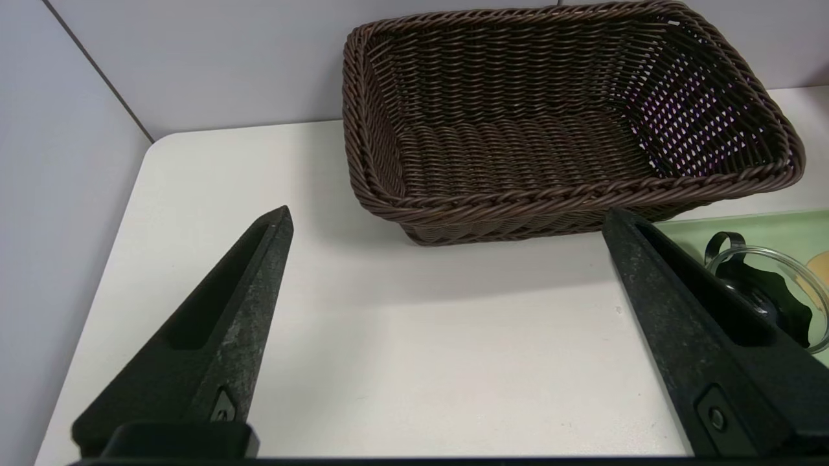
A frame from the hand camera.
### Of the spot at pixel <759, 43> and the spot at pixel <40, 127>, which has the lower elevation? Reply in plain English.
It's the spot at pixel <759, 43>.

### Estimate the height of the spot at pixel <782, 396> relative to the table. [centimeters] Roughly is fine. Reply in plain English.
It's 23 centimetres up.

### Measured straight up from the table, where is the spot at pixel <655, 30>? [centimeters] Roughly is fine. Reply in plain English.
Its height is 9 centimetres.

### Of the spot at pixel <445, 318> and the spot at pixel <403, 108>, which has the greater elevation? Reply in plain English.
It's the spot at pixel <403, 108>.

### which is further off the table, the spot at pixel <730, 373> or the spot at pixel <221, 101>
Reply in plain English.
The spot at pixel <730, 373> is higher.

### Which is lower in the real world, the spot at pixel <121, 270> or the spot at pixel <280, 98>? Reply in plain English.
It's the spot at pixel <121, 270>.

